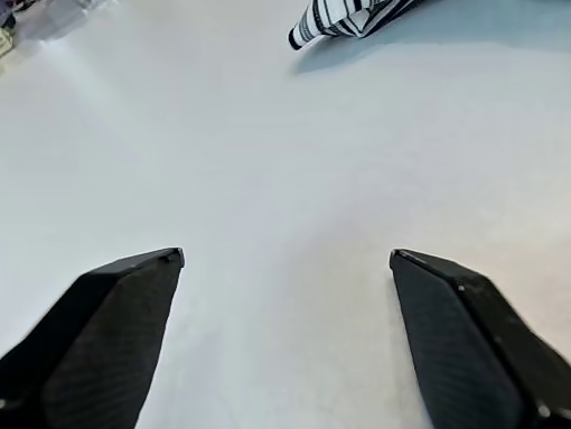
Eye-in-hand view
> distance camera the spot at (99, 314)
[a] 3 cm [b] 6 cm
b
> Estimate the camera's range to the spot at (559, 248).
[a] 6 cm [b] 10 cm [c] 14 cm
b
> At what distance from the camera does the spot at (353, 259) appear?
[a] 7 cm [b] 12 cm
b
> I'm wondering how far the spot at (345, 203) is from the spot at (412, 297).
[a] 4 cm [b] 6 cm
b
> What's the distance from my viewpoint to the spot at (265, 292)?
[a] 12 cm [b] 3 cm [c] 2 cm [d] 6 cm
a
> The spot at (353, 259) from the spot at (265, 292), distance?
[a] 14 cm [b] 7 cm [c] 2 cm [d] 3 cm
d
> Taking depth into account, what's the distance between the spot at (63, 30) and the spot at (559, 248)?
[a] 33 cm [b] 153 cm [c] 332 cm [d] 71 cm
d
